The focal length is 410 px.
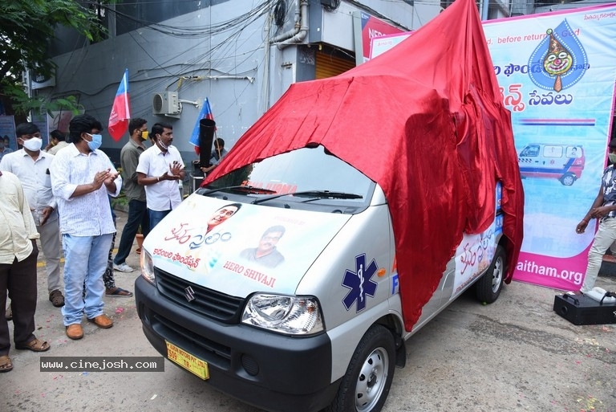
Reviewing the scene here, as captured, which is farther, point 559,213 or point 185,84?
point 185,84

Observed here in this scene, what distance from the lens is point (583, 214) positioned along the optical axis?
5133mm

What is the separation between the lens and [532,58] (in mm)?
5395

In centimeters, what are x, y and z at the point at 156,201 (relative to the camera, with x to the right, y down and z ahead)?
(-186, -5, 503)

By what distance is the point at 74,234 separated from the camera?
3.54 metres

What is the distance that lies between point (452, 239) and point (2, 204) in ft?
11.3

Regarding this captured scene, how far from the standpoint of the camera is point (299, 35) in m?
7.96

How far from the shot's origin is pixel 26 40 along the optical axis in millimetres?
10109

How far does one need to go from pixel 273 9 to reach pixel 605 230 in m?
6.91

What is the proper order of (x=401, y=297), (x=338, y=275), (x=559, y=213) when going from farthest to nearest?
(x=559, y=213)
(x=401, y=297)
(x=338, y=275)

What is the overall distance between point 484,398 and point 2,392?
349 cm

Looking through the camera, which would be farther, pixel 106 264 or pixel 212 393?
pixel 106 264

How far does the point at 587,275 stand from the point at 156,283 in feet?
15.4

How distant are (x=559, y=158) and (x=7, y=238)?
19.8 feet

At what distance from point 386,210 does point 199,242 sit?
3.95ft

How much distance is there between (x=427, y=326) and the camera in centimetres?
406

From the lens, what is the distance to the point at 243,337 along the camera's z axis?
2.14 metres

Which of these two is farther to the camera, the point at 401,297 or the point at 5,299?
the point at 5,299

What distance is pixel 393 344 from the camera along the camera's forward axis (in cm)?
271

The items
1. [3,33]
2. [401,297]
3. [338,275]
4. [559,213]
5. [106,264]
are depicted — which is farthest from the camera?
[3,33]

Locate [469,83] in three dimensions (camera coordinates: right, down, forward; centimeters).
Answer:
(162, -122, 410)

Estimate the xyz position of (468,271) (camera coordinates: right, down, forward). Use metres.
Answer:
(1.48, 0.60, 3.75)

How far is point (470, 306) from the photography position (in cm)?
463
